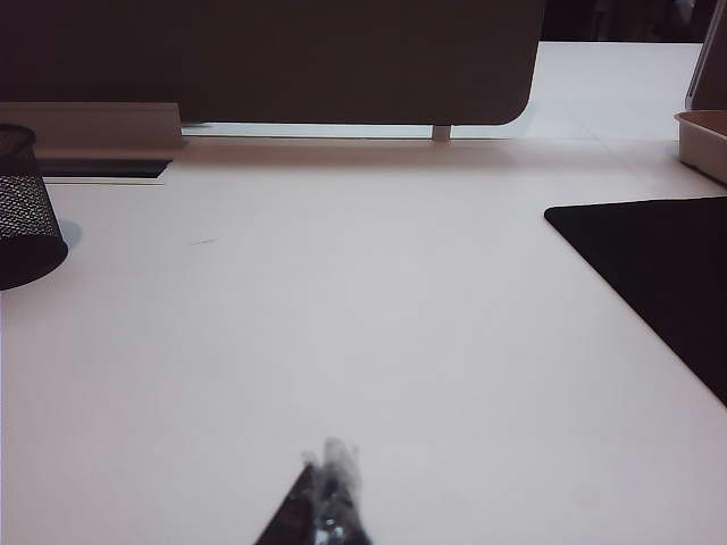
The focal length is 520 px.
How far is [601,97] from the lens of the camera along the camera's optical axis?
85.2 cm

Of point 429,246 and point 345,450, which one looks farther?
point 429,246

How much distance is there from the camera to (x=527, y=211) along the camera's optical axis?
0.499m

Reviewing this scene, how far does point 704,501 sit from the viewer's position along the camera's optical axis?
0.243m

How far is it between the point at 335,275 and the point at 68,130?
43.9 centimetres

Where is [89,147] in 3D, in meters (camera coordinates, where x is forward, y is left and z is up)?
(0.636, 0.344, 0.152)

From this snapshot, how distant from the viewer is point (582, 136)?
26.93 inches

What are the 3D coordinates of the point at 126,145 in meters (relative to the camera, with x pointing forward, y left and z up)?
(0.635, 0.298, 0.153)

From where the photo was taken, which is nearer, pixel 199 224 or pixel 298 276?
pixel 298 276

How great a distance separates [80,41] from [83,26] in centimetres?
1.8

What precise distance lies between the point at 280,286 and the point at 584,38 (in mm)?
3073

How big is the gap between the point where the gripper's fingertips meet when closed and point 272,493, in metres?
0.169

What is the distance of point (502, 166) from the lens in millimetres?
598

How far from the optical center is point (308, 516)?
8.0 cm

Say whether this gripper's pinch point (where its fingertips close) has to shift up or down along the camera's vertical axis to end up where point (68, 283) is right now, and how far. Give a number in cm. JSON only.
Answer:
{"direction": "up", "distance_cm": 2.8}

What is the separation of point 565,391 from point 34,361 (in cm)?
32.1

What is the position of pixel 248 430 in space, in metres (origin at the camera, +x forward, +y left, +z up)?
(0.276, 0.065, -0.085)

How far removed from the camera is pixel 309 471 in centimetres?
25.4

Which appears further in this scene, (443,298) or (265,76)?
(265,76)

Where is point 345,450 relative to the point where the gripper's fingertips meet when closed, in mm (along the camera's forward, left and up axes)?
(170, 4, -55)

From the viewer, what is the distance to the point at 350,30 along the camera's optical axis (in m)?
0.591

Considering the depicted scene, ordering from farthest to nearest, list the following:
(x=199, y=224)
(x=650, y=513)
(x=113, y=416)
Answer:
(x=199, y=224)
(x=113, y=416)
(x=650, y=513)

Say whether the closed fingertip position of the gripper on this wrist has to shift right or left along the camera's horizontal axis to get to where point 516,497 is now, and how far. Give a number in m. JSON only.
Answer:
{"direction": "right", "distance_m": 0.078}

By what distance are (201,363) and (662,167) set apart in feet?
1.798

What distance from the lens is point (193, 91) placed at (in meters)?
0.634

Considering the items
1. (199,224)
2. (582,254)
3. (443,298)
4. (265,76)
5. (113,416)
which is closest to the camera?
(113,416)

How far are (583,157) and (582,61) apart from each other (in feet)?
1.934
